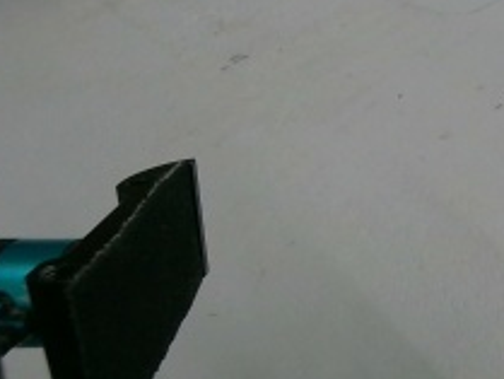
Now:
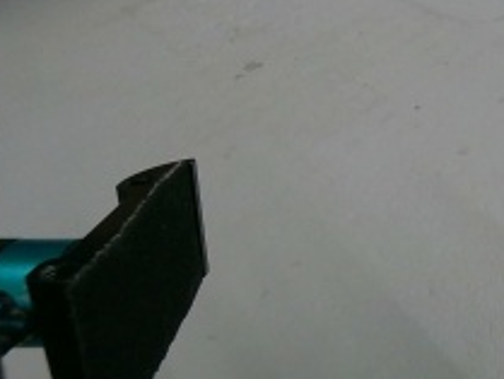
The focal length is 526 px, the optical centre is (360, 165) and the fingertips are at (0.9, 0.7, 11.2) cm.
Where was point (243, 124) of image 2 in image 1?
[232, 114]
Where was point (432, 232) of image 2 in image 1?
[418, 214]
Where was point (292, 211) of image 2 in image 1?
[284, 197]
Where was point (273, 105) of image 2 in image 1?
[260, 95]
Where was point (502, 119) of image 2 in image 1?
[481, 105]
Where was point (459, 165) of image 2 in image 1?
[441, 149]
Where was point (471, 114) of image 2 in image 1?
[451, 101]
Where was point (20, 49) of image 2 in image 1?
[3, 44]
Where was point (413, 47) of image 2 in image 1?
[393, 38]
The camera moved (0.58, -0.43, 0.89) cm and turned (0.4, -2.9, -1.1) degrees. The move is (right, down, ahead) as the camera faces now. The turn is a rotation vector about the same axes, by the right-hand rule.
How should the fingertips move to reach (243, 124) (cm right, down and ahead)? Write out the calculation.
In image 1: (232, 114)
Lens distortion: small
Corrected for the turn = (232, 114) rotated by (-0.4, 2.9, 1.1) degrees = (261, 116)
Shift in x = 261 − 243 = 18 px
Pixels from centre = 261 − 360 = -99 px
Depth = (focal length × move right − pixels from centre × move ahead) ÷ shift = (526 × 0.58 − (-99) × 0.89) ÷ 18 = (305.08 − (-88.11)) ÷ 18 = 393.19 ÷ 18 = 21.8 cm
Right of the camera = (x − centre x) × depth ÷ focal length = (243 − 360) × 21.8 ÷ 526 = -4.8 cm
Down from the camera = (y − centre y) × depth ÷ focal length = (124 − 165) × 21.8 ÷ 526 = -1.7 cm
From the fingertips = (right, down, depth) − fingertips = (-4.8, -1.7, 21.8) − (0.9, 0.7, 11.2) = (-5.7, -2.4, 10.6) cm
Is that point where the fingertips would close? no
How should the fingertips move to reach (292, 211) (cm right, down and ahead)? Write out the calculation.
In image 1: (284, 197)
Lens distortion: small
Corrected for the turn = (284, 197) rotated by (-0.4, 2.9, 1.1) degrees = (310, 199)
Shift in x = 310 − 292 = 18 px
Pixels from centre = 310 − 360 = -50 px
Depth = (focal length × move right − pixels from centre × move ahead) ÷ shift = (526 × 0.58 − (-50) × 0.89) ÷ 18 = (305.08 − (-44.5)) ÷ 18 = 349.58 ÷ 18 = 19.4 cm
Right of the camera = (x − centre x) × depth ÷ focal length = (292 − 360) × 19.4 ÷ 526 = -2.5 cm
Down from the camera = (y − centre y) × depth ÷ focal length = (211 − 165) × 19.4 ÷ 526 = 1.7 cm
From the fingertips = (right, down, depth) − fingertips = (-2.5, 1.7, 19.4) − (0.9, 0.7, 11.2) = (-3.4, 1.0, 8.2) cm
Is that point where the fingertips would close? no
